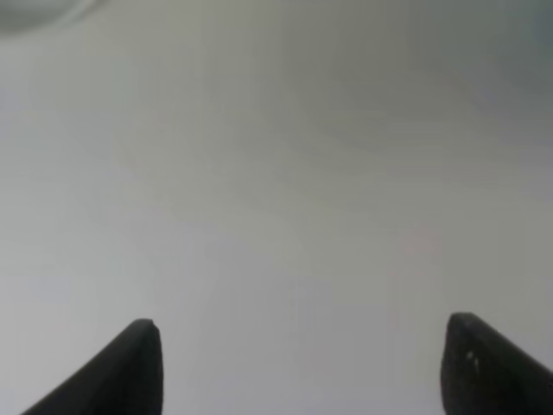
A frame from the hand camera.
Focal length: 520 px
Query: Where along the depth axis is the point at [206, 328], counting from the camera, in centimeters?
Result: I'd estimate 19.1 cm.
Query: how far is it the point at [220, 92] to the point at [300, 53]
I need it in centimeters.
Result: Straight line: 2.8 cm.
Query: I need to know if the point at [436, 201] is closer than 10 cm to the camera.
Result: no
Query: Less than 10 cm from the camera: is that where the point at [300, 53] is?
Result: no
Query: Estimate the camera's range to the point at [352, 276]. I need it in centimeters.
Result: It's roughly 18.6 cm from the lens.
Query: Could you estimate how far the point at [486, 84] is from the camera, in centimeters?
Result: Maybe 17.5 cm.
